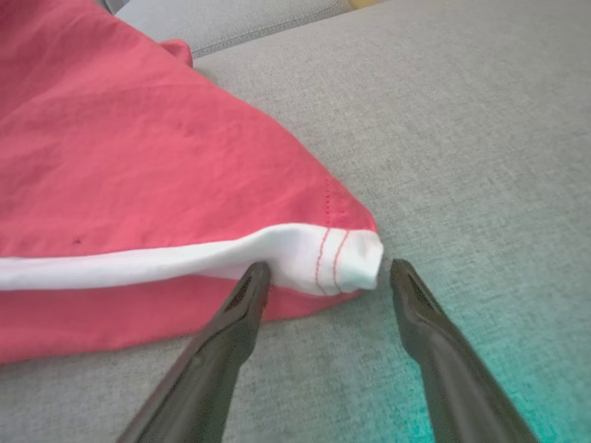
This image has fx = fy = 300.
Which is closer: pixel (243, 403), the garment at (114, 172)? Pixel (243, 403)
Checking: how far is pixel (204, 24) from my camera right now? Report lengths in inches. About 20.7 in
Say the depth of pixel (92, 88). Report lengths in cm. About 14.5 cm
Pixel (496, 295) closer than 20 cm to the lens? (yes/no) Yes
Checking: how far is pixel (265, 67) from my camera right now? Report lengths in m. About 0.238 m
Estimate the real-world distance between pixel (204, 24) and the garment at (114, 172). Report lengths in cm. About 50.0 cm
